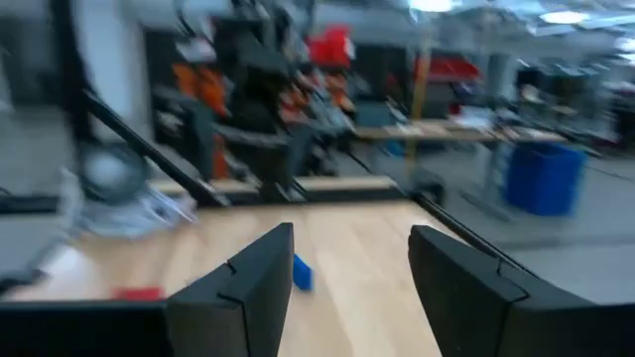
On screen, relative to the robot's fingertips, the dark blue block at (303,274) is lower.
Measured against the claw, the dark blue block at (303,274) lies left.
